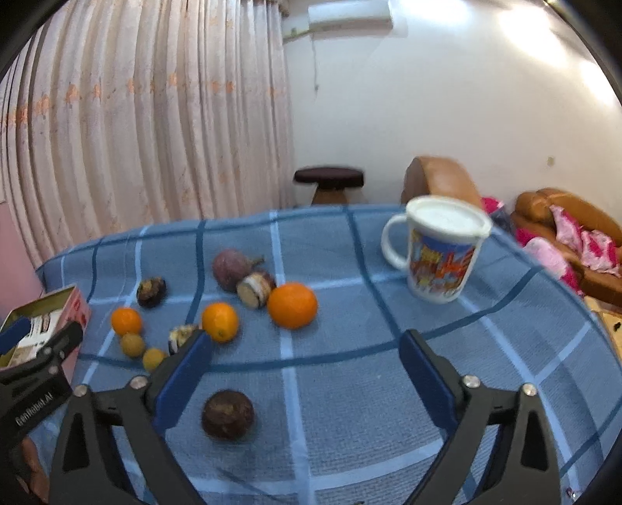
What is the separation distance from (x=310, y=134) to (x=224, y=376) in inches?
98.42

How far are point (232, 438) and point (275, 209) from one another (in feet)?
7.59

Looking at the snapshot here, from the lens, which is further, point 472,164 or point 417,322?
point 472,164

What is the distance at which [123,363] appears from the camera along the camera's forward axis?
173 millimetres

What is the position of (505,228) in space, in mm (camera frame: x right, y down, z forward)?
(1214, -224, 1037)

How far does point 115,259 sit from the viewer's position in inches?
11.29

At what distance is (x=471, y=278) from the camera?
24.8 centimetres

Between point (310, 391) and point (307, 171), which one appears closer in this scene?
point (310, 391)

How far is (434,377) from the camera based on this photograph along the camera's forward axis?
0.233ft

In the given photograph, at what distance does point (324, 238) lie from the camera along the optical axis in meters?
0.30

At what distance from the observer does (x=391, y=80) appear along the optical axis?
162.5 cm

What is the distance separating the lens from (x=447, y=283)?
0.719ft

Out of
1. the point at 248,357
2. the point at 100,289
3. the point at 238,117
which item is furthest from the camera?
the point at 238,117

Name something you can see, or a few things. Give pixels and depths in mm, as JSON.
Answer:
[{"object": "dark round fruit", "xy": [228, 416], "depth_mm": 122}, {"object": "lidded printed mug", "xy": [443, 253], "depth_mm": 201}]

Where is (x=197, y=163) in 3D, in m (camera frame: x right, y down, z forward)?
(-0.647, -0.627, 1.259)

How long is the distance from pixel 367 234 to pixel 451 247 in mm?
128

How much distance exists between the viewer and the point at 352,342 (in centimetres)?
20.4

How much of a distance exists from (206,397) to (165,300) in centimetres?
15.8
